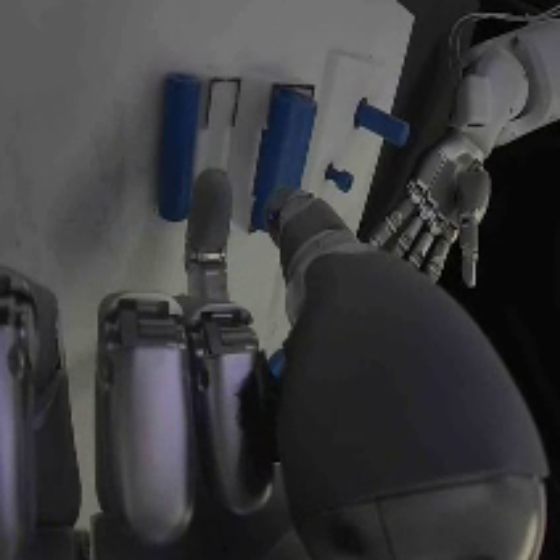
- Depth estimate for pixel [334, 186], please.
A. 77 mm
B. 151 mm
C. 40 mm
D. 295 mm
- D
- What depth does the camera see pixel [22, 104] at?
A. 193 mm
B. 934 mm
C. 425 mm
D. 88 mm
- D
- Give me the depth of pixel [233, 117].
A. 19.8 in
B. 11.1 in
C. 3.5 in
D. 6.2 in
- D
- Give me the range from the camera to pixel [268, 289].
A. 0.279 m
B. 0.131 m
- A
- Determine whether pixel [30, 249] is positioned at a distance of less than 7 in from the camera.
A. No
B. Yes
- B
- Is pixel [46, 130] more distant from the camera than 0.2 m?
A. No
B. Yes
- A
